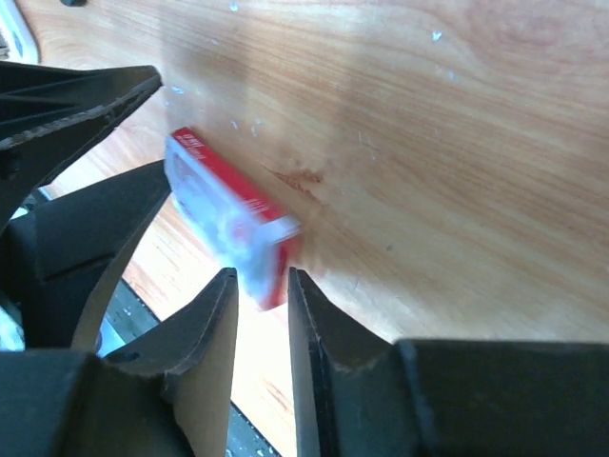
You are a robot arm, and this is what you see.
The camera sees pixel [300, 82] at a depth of 12 centimetres.
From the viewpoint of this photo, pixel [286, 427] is 24 centimetres away.
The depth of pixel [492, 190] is 10 centimetres.
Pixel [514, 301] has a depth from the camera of 11 centimetres.
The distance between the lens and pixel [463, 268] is 11 centimetres.
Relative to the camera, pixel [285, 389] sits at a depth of 22 centimetres.
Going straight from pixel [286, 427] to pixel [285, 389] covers 4 centimetres.
